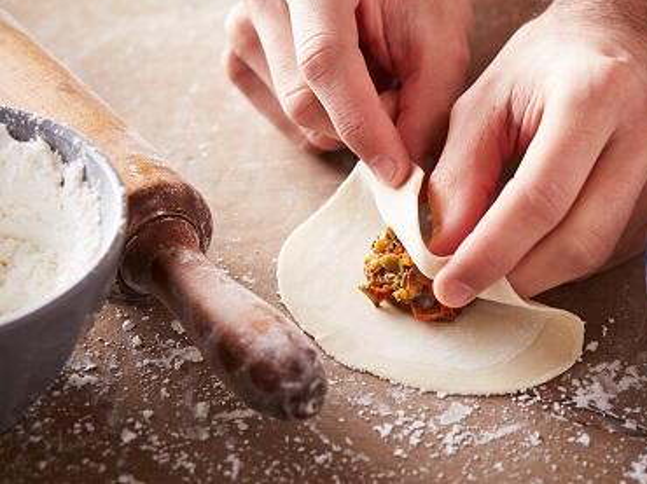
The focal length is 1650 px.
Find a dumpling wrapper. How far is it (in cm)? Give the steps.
Pixel: (394, 334)
Endpoints: (289, 236), (555, 376)
Size in the image = sqrt((555 - 289)^2 + (376 - 236)^2) = 301 px
Physical size: about 11.1 cm
Distance from the camera = focal length * physical size / size in the image = 1650 * 11.1 / 301 = 60.8 cm
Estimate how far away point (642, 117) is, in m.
0.604
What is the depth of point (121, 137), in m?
0.626
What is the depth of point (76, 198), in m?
0.574
